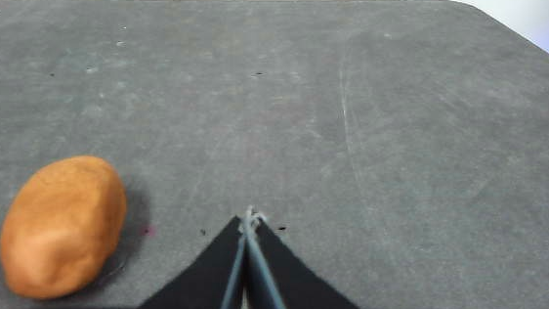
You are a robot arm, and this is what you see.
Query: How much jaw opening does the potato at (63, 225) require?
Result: 0.062 m
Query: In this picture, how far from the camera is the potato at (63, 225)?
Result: 0.227 m
